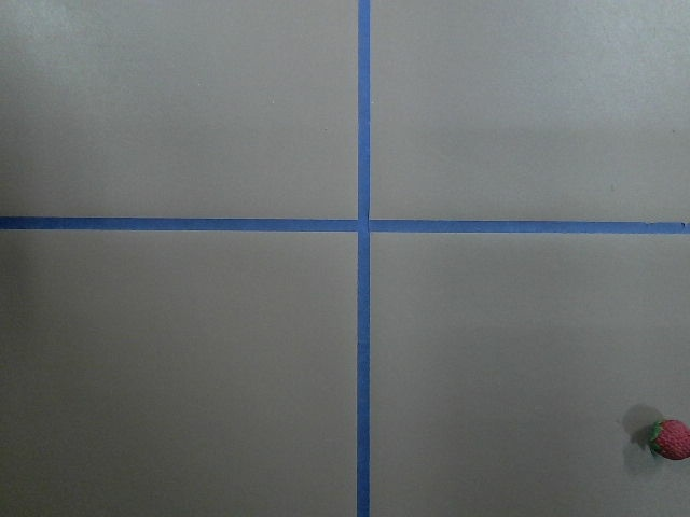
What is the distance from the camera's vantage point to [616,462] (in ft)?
1.329

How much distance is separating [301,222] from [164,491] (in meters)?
0.238

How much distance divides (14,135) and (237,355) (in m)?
0.252

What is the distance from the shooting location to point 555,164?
413mm

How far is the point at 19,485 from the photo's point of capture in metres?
0.390

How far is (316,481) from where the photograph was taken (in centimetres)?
39.7

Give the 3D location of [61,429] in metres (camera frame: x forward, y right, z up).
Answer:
(0.393, -0.223, -0.132)

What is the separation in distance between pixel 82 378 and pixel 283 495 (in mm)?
183

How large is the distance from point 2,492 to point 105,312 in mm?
161

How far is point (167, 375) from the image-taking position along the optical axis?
39.7 centimetres

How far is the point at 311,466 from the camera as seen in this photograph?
39.8cm

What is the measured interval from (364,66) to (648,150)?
0.804 ft

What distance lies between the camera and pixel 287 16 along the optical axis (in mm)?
409

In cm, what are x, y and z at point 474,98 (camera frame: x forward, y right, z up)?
(41.2, 10.6, 13.4)

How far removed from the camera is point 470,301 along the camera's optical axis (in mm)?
407

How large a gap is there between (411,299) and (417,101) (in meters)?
0.162

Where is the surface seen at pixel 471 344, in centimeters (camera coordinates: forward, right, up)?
(40.5, 10.2, -6.7)

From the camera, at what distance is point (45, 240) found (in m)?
0.398
